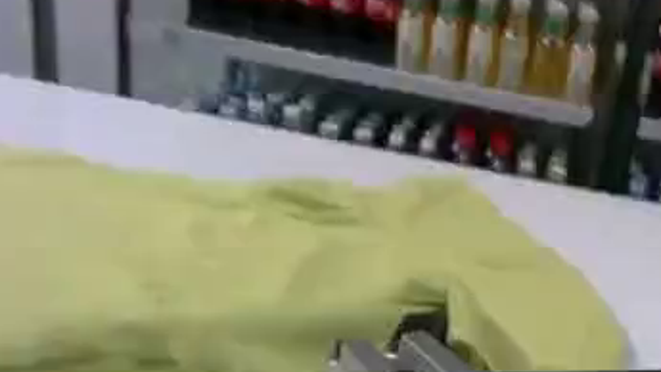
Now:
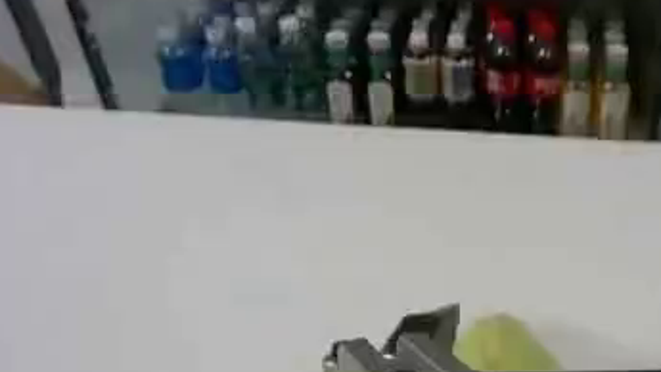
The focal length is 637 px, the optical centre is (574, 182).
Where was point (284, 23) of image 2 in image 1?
[288, 110]
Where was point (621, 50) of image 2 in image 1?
[561, 171]
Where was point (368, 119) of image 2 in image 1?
hidden
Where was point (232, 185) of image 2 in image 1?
[277, 159]
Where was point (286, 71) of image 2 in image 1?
hidden
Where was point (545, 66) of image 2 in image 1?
hidden
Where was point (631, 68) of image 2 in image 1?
hidden
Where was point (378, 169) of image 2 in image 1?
[369, 167]
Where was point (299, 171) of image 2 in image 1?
[319, 160]
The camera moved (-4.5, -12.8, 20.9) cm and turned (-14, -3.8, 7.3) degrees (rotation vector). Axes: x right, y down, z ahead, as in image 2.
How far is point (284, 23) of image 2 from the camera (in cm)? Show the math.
Match in image 1: (288, 110)
Lens distortion: small
Corrected for the turn = (288, 110) rotated by (14, 3.8, -7.3) degrees = (307, -14)
Shift in y = -14 − 23 = -37 px
Pixels from centre = -14 − 182 = -196 px
Depth = (focal length × move down − pixels from centre × move ahead) ÷ shift = (637 × (-12.8) − (-196) × 20.9) ÷ (-37) = (-8153.6 − (-4096.4)) ÷ (-37) = -4057.2 ÷ (-37) = 109.7 cm
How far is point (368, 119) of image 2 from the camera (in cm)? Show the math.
Match in image 1: hidden, so can't triangulate
Depth ≈ 119.5 cm
